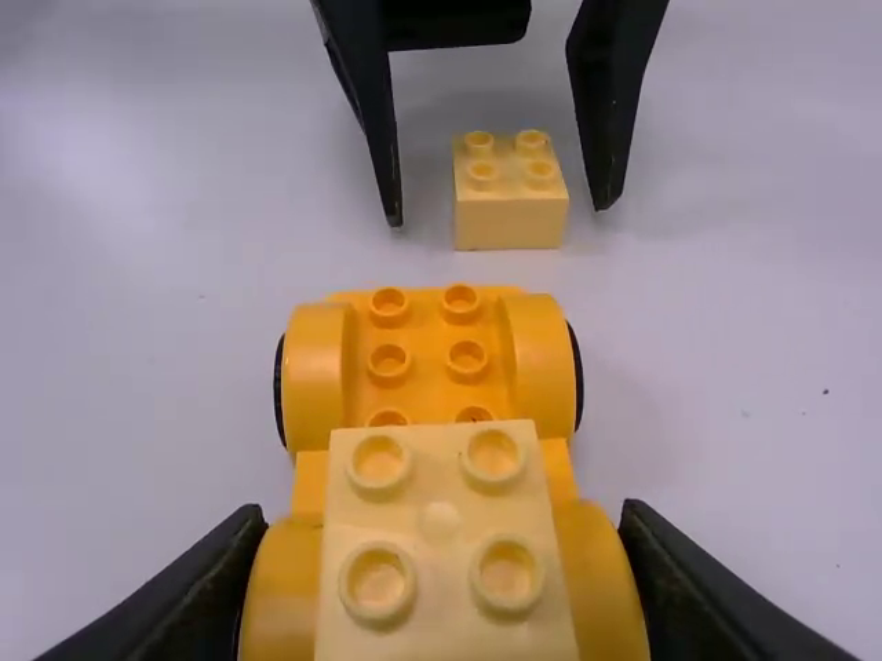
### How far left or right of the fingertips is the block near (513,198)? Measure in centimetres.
Right by 1.9 centimetres

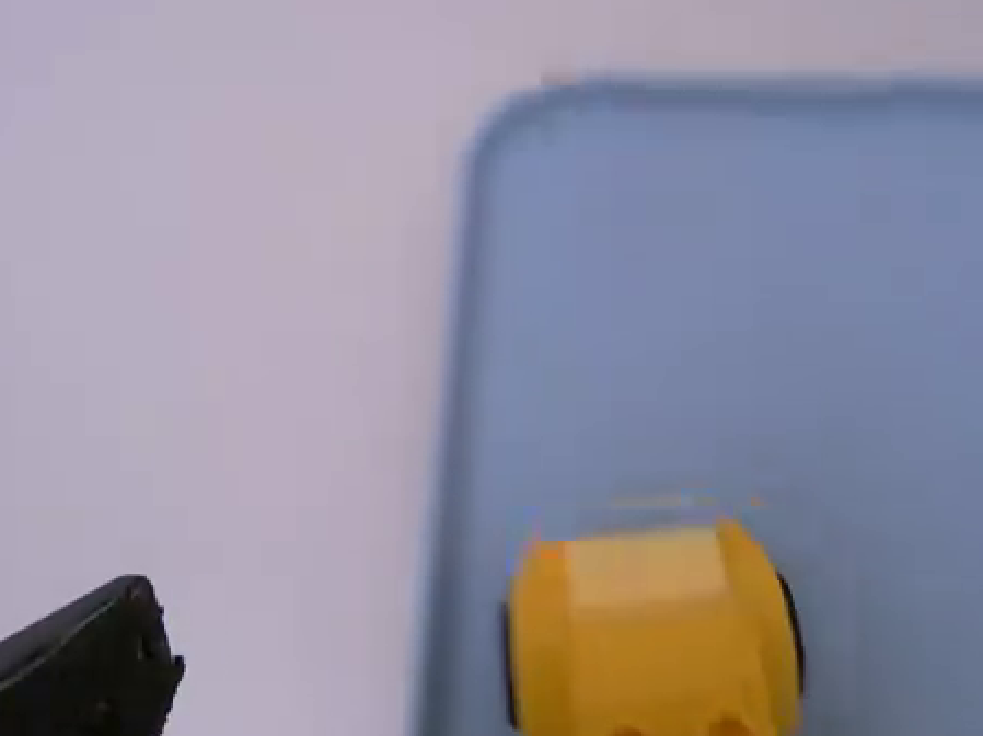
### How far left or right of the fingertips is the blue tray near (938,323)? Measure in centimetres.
Right by 10.3 centimetres

